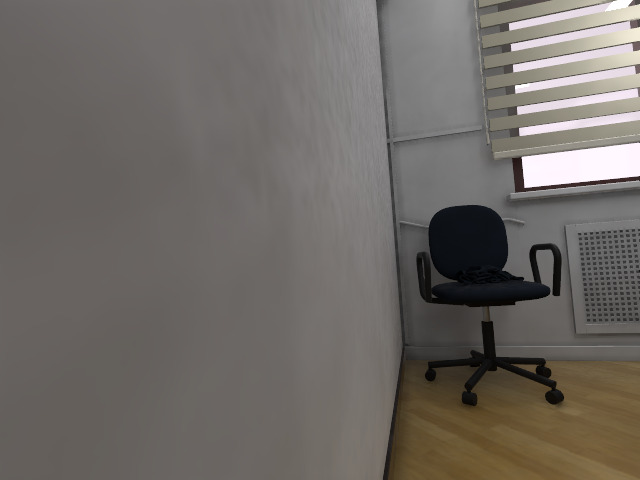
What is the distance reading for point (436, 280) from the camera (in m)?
2.226

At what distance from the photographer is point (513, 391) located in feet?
5.402

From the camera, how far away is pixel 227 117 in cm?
27.5

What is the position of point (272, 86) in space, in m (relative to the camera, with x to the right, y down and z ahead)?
(-0.049, -0.157, 0.375)

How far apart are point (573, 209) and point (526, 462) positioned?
4.926ft

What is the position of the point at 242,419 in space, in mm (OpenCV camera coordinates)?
(-55, 128, 262)

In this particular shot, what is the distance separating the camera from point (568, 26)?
2031 millimetres

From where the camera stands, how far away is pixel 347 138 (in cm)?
81.6

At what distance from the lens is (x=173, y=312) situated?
0.650ft

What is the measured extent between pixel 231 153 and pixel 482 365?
1.736 m

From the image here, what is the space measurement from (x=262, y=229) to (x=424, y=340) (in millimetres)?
2123

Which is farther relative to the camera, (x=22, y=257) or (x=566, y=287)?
(x=566, y=287)

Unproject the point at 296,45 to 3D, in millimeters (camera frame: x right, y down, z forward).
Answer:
(-30, -252, 473)

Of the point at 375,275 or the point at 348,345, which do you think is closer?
the point at 348,345

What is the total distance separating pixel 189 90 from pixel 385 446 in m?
1.103

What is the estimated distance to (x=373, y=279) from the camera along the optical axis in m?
1.081

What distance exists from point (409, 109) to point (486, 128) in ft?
1.574

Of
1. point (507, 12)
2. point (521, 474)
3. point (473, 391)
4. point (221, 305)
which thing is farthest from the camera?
point (507, 12)

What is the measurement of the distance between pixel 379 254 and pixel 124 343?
3.893 ft

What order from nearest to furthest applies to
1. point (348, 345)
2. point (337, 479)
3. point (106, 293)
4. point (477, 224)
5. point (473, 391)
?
1. point (106, 293)
2. point (337, 479)
3. point (348, 345)
4. point (473, 391)
5. point (477, 224)

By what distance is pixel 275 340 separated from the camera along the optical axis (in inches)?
13.04

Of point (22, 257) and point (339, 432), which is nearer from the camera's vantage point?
point (22, 257)

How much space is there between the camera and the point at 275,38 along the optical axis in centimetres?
39.6
